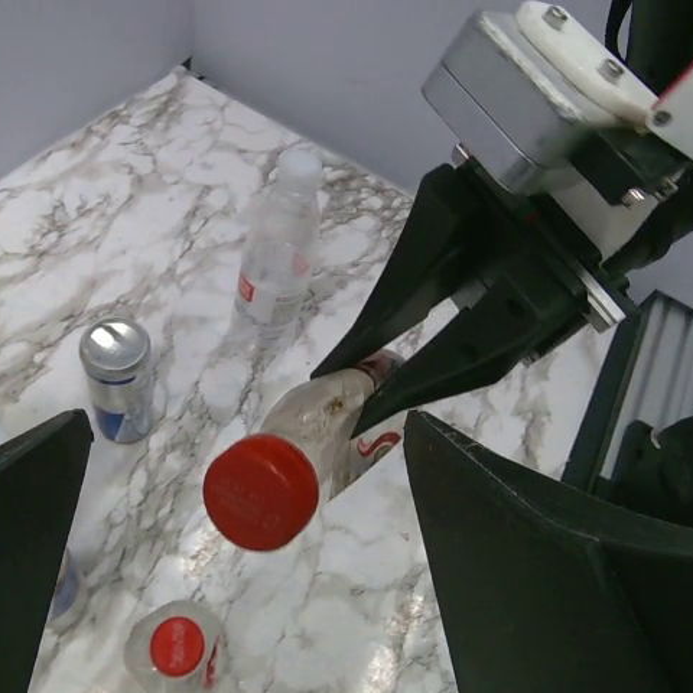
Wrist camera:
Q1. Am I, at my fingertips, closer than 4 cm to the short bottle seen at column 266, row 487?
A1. Nope

